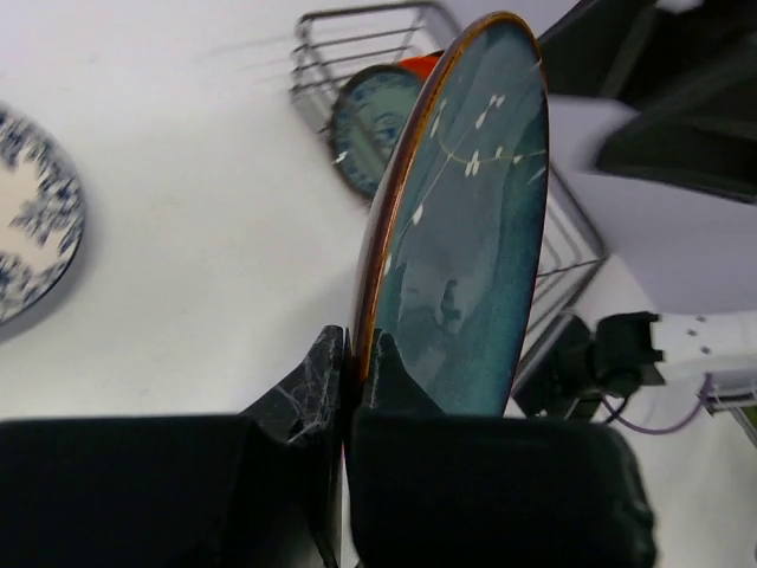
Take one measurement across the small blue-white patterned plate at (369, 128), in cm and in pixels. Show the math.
Actual size: about 13.6 cm
Edges: (342, 176), (392, 64)
Apparent size = sqrt((392 - 342)^2 + (176 - 64)^2) = 123 px
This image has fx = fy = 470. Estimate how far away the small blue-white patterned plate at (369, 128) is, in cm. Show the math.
Depth = focal length * actual size / apparent size = 470 * 13.6 / 123 = 52.0 cm
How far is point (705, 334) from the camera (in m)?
0.48
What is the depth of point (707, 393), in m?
0.78
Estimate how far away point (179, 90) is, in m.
0.49
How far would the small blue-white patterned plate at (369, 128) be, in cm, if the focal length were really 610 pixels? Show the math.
Depth = focal length * actual size / apparent size = 610 * 13.6 / 123 = 67.4 cm
